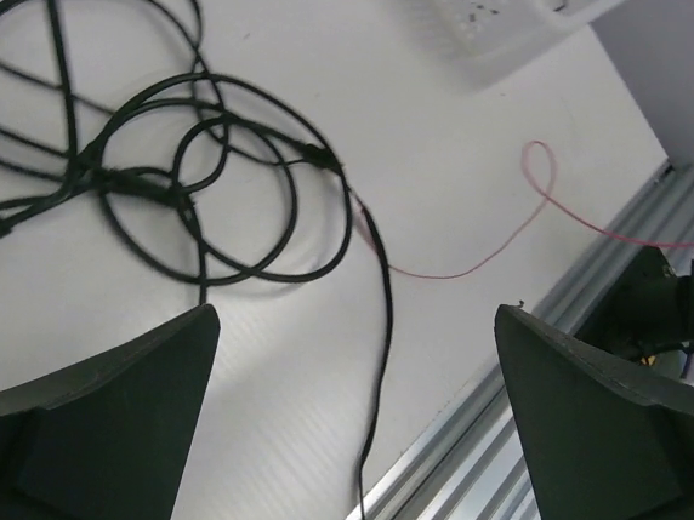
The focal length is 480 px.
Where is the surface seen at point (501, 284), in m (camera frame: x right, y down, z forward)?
(0.137, 0.023, 0.430)

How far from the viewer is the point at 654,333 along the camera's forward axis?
0.444 m

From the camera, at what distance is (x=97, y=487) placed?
0.273ft

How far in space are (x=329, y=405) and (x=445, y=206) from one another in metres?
0.198

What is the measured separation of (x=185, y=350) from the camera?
124mm

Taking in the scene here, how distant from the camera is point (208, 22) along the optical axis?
356 mm

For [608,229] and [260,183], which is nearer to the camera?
[260,183]

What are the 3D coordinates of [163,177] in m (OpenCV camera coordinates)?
(-0.123, -0.054, 0.313)

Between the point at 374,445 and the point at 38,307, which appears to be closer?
the point at 38,307

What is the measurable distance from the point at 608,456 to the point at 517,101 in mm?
484

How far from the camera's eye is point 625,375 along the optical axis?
3.46 inches

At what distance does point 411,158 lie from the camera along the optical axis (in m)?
0.412

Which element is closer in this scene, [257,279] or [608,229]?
[257,279]

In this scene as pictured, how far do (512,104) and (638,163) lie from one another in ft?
0.715

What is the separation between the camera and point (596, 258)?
50.4cm

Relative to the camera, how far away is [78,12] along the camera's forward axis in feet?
1.036
